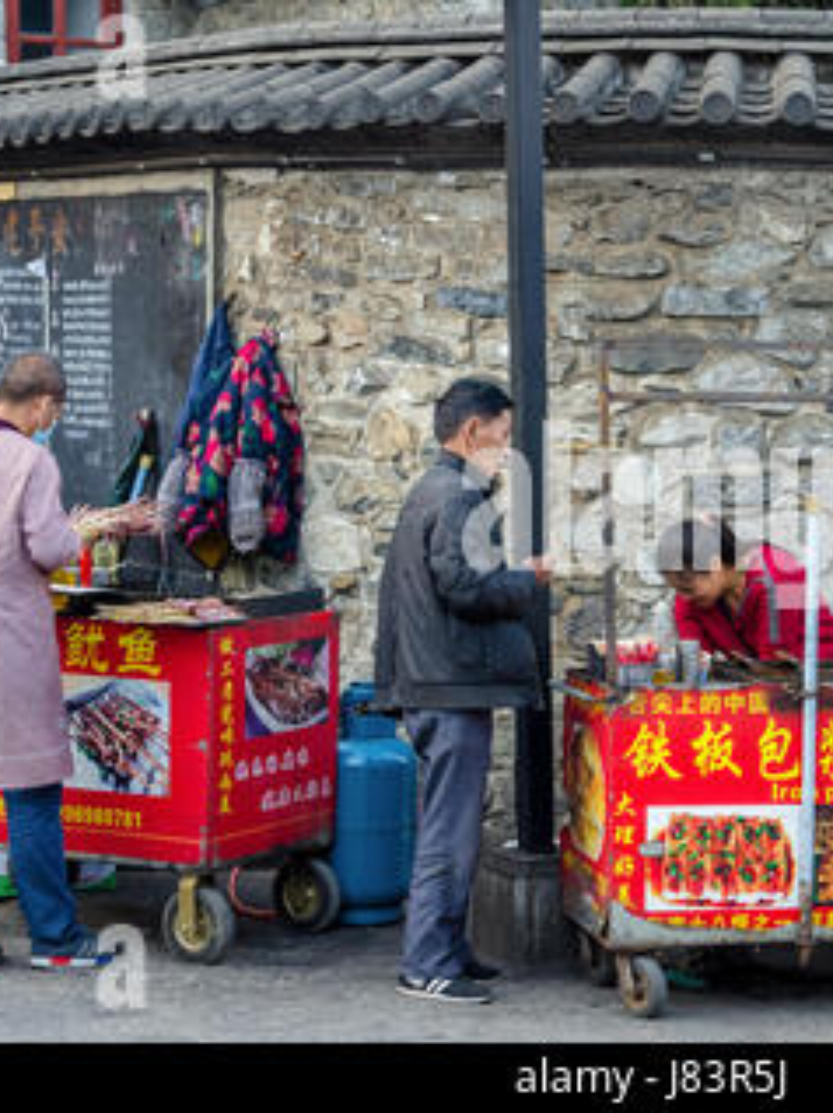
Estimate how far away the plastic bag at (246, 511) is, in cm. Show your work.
Edges: (246, 457), (247, 554)
Real size ≈ 40.3 cm
Size in pixels = √((247 − 246)² + (554 − 457)²) = 97 px
Focal length ≈ 2170 px
Distance = focal length × real size / size in pixels = 2170 × 40.3 / 97 = 901.6 cm
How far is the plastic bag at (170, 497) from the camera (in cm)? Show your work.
Edges: (179, 450), (163, 533)
Real size ≈ 36.1 cm
Size in pixels = √((179 − 163)² + (533 − 450)²) = 85 px
Distance = focal length × real size / size in pixels = 2170 × 36.1 / 85 = 921.6 cm
